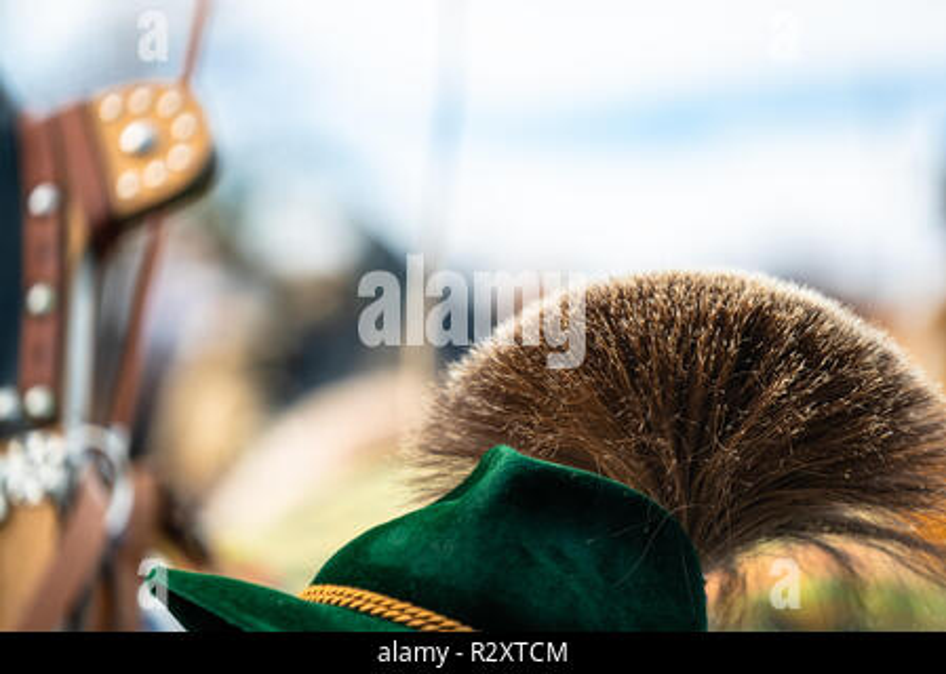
The braided gold trim at column 382, row 607 is roughly 0.9 centimeters across.
Relative to the camera, the green felt hat at column 481, row 565 sits at a depth of 71.5 centimeters.
The depth of the hat brim at column 251, row 607 is 70.4 centimeters.
